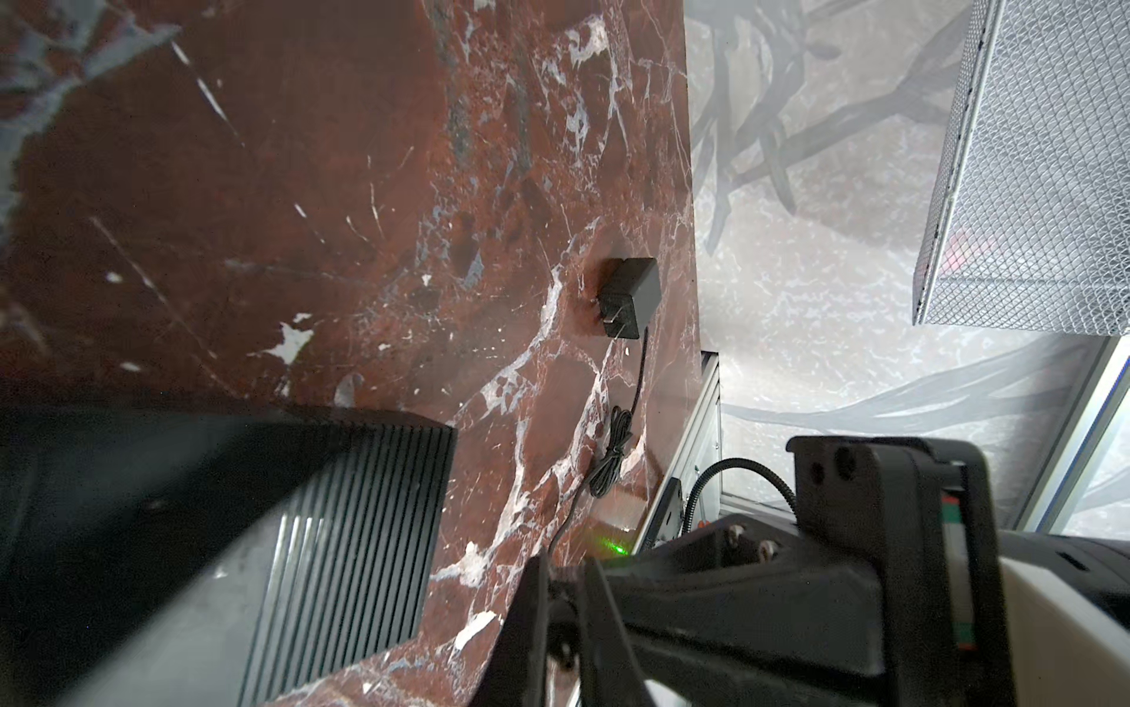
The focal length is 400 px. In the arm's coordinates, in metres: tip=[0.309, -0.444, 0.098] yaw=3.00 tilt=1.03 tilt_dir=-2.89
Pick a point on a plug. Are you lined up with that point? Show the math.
Plug: at (630, 296)
Where the gripper would land if it went straight down: (406, 513)
Error right in the picture ≈ 0.172 m
Error up in the picture ≈ 0.063 m
Picture right, in the arm's axes = (cos(yaw), sin(yaw)) = (cos(3.00), sin(3.00)) = (-0.990, 0.141)
Picture up, in the arm's axes = (-sin(yaw), cos(yaw)) = (-0.141, -0.990)
Move = error right · picture right + error up · picture up = 0.172 · (-0.990, 0.141) + 0.063 · (-0.141, -0.990) = (-0.179, -0.038) m
Goal = tip + move = (0.309, -0.444) + (-0.179, -0.038) = (0.130, -0.482) m
Distance to move = √((-0.179)² + (-0.038)²) = 0.183 m
Lined up (within 0.02 m)? 0.183 ≥ 0.02, so no
